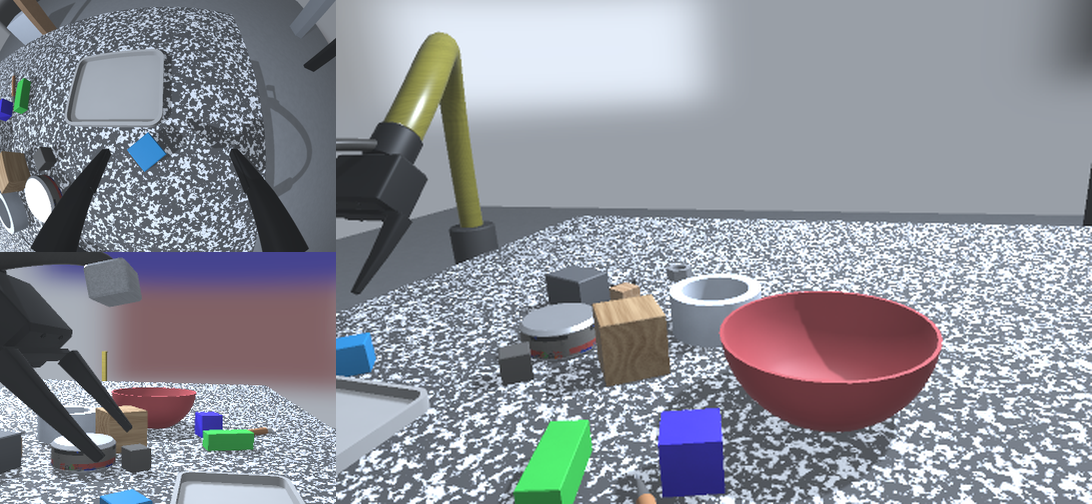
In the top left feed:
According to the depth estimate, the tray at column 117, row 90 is 20.3 centimetres from the camera.
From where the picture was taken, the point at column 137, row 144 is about 15.7 centimetres away.
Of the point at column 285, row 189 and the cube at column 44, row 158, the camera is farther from the point at column 285, row 189.
